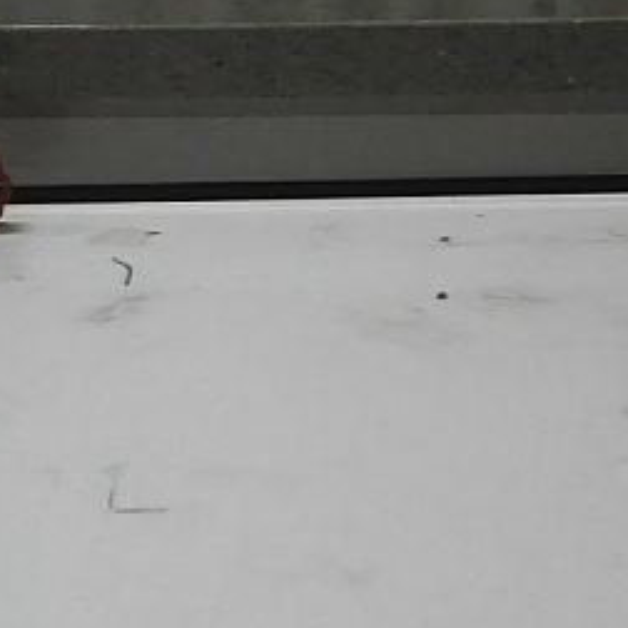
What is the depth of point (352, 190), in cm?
66.9
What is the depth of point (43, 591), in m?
0.37
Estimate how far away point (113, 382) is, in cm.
48.4
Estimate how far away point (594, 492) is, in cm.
40.9
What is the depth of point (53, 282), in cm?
56.9
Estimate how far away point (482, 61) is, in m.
0.62
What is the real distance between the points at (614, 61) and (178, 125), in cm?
22.9
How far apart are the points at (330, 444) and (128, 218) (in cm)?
24.8
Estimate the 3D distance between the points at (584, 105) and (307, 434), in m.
0.29
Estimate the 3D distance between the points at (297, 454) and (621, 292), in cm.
18.7
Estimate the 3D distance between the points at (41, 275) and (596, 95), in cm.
29.4
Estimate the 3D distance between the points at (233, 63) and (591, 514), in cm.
32.5
